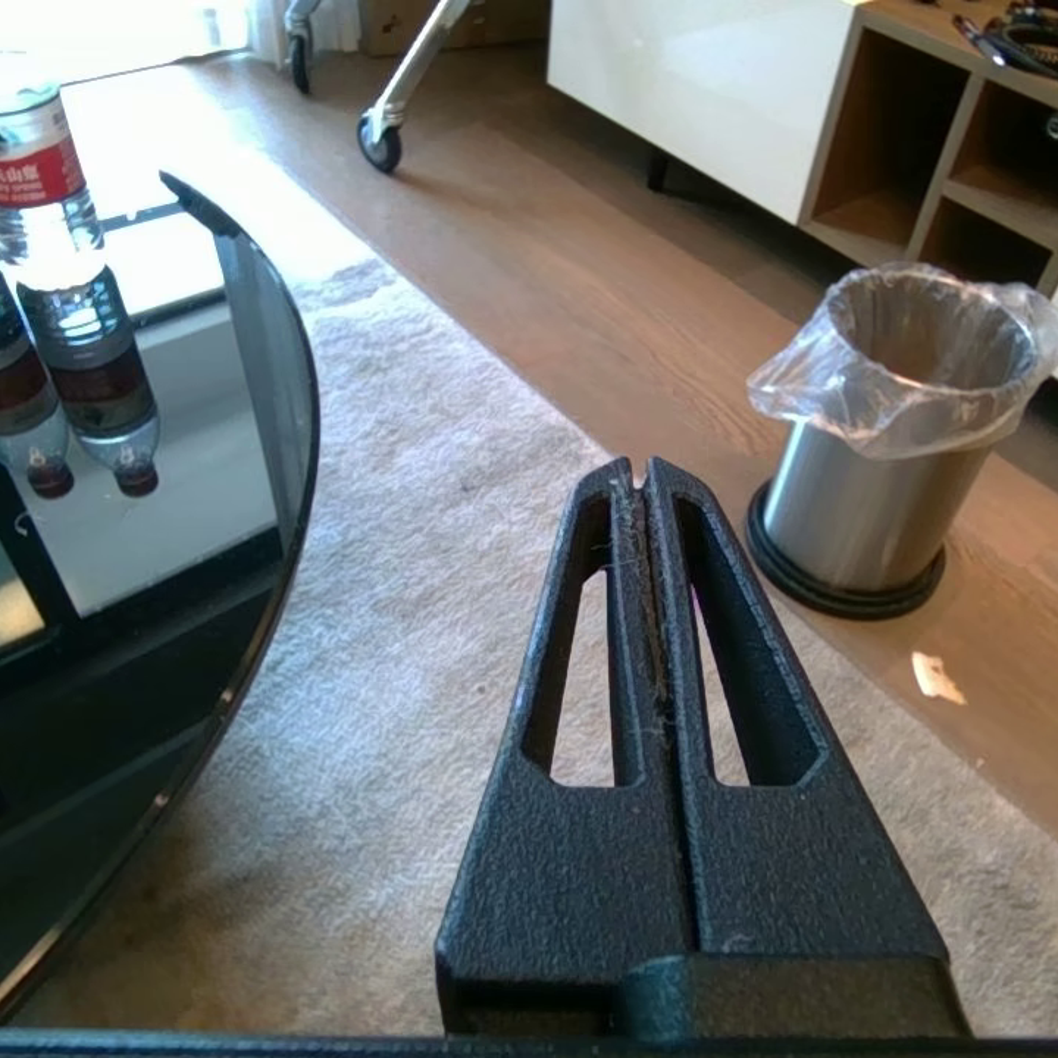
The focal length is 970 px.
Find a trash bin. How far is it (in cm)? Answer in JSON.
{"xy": [832, 534], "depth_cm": 100.0}
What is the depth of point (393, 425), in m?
1.21
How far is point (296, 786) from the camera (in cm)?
87.0
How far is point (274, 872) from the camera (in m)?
0.82
